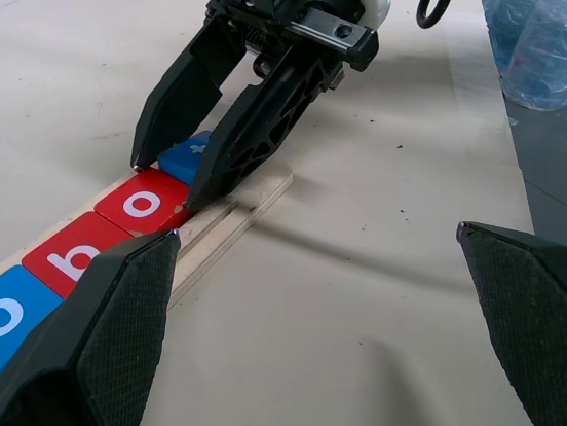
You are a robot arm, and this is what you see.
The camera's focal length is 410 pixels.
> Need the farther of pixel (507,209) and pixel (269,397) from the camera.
Pixel (507,209) is further.
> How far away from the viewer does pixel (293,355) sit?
Somewhere near 0.129 m.
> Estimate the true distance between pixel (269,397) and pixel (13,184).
Just about 0.157 m.
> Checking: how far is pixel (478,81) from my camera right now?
That's 0.260 m.
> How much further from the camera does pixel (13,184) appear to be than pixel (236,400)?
That's about 0.069 m.
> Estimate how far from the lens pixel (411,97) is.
Looks like 0.245 m.
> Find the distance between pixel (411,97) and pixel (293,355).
Around 0.181 m, point to point.
